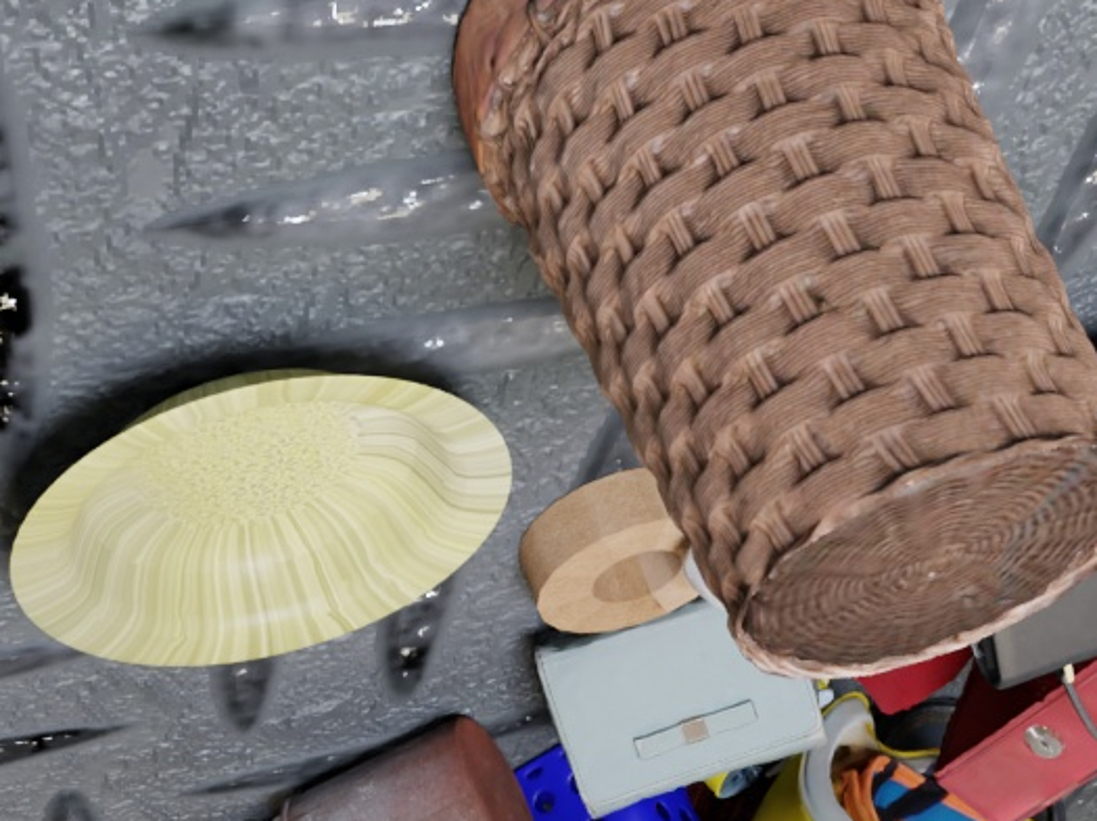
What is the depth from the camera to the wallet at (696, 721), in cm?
93.2
